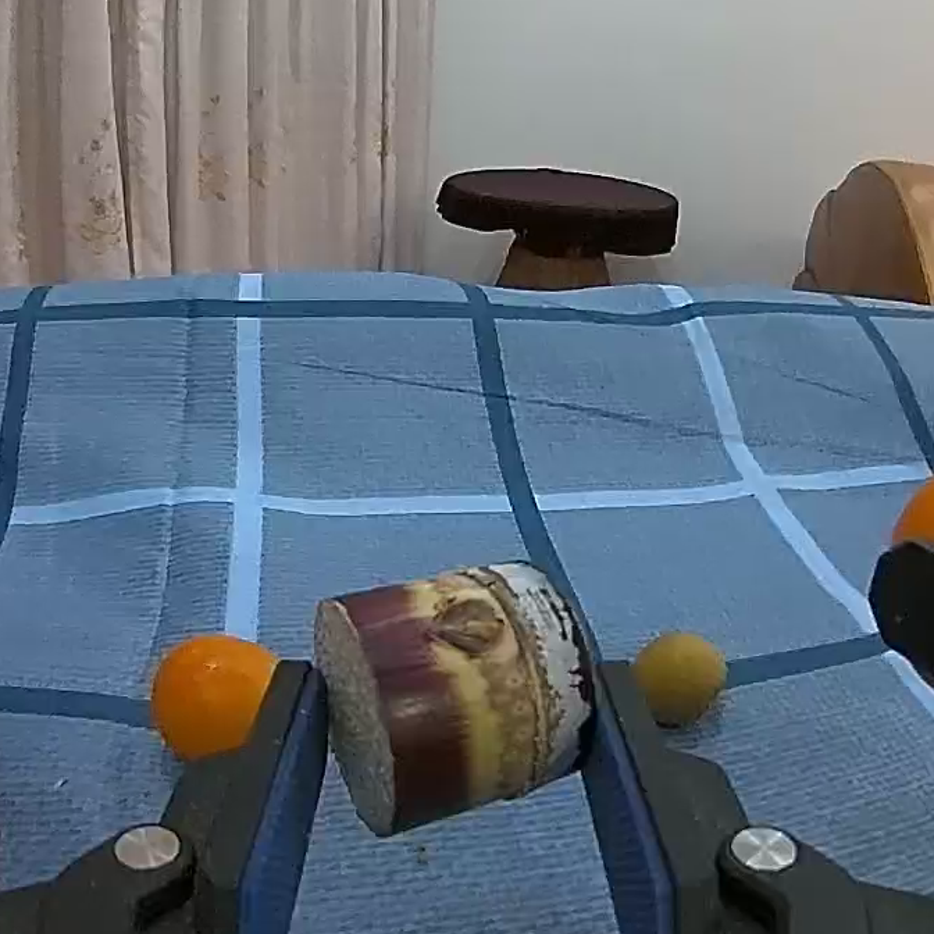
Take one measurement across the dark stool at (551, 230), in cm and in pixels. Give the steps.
Real size ≈ 52.5 cm
Edge pixels: (466, 230), (677, 230)
Size in pixels = 677 - 466 = 211 px
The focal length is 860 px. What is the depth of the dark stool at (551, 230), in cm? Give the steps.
Depth = focal length · real size / size in pixels = 860 · 52.5 / 211 = 214.0 cm
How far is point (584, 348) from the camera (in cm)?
38.3
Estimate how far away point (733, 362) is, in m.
0.39
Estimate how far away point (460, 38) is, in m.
2.38
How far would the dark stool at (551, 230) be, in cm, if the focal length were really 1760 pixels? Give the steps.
Depth = focal length · real size / size in pixels = 1760 · 52.5 / 211 = 437.9 cm
